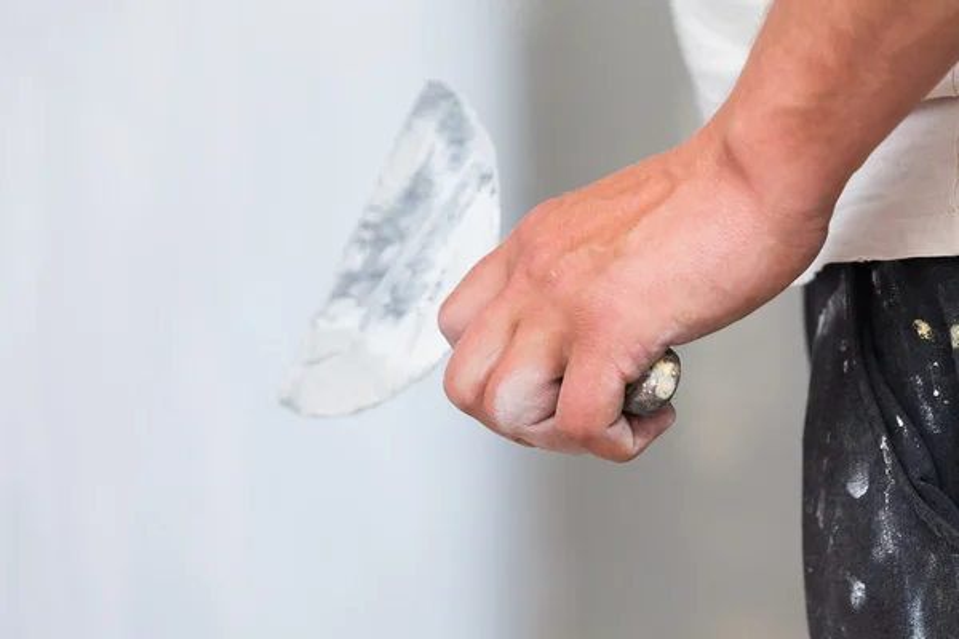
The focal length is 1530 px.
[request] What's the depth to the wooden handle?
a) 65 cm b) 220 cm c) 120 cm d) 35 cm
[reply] a
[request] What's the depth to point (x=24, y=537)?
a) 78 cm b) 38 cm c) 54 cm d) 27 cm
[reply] a
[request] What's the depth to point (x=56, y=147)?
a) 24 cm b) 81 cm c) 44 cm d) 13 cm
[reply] b
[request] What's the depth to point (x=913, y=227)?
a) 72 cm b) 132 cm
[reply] a
